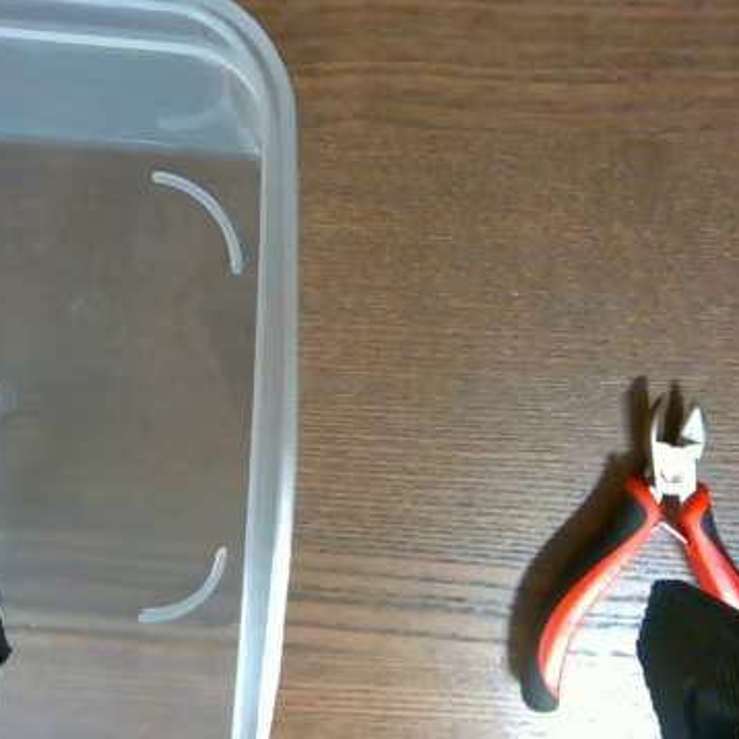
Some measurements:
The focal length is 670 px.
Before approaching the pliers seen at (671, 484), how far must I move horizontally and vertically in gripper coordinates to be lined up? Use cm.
right 10.9 cm / down 4.6 cm

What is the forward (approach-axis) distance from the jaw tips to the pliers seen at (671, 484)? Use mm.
99 mm

